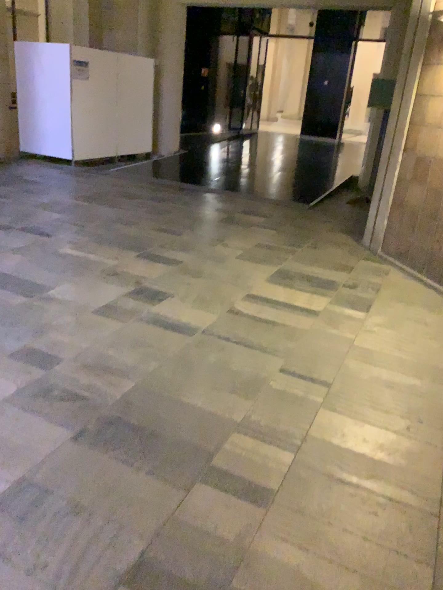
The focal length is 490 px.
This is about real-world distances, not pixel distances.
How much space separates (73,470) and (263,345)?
1.47m

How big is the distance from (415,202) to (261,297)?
6.18 feet

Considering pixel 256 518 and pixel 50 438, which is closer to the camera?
pixel 256 518

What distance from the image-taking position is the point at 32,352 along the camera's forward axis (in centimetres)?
280

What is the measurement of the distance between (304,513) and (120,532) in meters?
0.69

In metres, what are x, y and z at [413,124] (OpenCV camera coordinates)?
(1.77, -1.51, 4.52)

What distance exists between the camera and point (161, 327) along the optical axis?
323 cm

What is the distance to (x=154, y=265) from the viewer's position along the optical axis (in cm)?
434

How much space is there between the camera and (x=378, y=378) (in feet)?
9.39

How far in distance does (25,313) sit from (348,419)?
84.3 inches

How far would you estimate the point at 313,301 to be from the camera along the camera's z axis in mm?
3855

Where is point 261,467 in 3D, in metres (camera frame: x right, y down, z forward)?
(0.17, 0.76, 2.08)

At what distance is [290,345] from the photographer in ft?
10.3

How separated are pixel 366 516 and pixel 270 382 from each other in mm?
945

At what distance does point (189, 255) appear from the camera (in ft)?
15.3

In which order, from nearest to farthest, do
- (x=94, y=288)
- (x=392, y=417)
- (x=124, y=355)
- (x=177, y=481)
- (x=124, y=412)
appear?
(x=177, y=481) < (x=124, y=412) < (x=392, y=417) < (x=124, y=355) < (x=94, y=288)

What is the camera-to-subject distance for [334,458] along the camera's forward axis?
2.17 meters

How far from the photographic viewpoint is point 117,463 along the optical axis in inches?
80.0

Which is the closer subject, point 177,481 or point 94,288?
point 177,481

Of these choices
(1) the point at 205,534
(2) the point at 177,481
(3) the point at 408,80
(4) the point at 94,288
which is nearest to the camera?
(1) the point at 205,534

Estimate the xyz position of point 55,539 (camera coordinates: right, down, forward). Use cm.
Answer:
(-56, 86, 168)

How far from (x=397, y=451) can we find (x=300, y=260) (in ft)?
8.92
